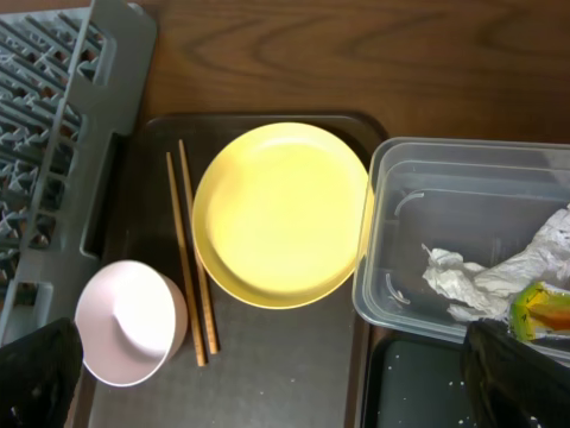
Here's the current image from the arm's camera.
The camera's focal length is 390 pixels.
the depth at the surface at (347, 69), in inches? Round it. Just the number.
16
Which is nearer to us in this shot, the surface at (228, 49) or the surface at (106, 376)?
surface at (106, 376)
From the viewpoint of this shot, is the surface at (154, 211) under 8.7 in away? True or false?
False
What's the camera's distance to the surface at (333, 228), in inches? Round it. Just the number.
15
